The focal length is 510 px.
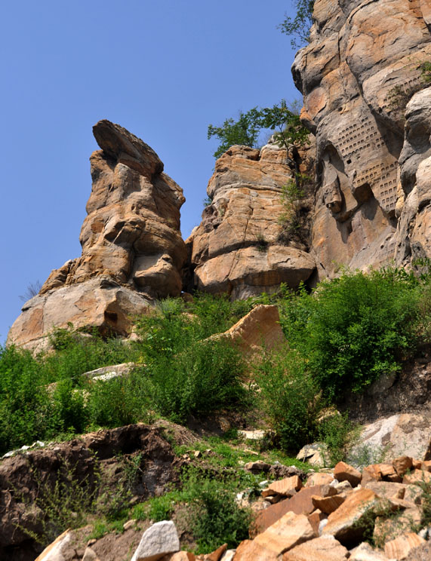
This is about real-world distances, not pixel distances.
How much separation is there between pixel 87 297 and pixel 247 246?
24.5ft

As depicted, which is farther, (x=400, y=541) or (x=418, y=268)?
(x=418, y=268)

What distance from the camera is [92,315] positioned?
19062 millimetres

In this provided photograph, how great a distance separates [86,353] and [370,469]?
31.8ft

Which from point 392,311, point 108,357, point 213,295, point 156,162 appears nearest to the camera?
point 392,311

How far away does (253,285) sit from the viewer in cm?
2172

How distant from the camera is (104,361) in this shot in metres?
14.1

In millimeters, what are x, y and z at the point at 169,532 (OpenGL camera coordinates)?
(-448, -2459, -4918)

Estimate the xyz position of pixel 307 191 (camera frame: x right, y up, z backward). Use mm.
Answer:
(4507, 4341, -24719)

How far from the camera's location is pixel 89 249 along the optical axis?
22.3m

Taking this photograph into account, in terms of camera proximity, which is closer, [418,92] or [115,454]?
[115,454]

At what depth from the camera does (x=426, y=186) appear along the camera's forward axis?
12633 millimetres

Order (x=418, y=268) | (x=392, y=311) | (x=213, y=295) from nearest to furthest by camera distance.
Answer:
(x=392, y=311) → (x=418, y=268) → (x=213, y=295)

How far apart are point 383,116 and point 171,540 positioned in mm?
15590

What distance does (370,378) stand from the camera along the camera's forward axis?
9.07 metres

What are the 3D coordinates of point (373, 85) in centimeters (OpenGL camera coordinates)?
(541, 669, -1733)

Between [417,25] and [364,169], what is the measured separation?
5.06 meters

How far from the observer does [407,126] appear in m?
14.8

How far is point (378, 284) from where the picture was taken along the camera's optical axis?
1004cm

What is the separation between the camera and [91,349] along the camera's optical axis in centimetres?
1434

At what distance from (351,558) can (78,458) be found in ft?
12.2

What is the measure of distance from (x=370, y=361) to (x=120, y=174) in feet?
59.5

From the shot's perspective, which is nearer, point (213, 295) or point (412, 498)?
point (412, 498)
